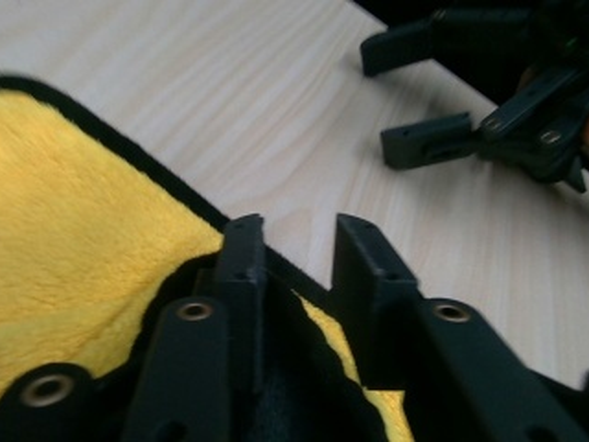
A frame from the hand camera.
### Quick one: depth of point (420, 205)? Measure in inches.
Estimated at 8.2 in.

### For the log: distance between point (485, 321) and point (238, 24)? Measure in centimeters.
I get 21.2 cm.

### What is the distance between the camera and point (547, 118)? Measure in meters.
Looks like 0.180 m.

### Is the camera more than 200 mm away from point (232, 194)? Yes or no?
No.

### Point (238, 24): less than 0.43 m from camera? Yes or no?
Yes.

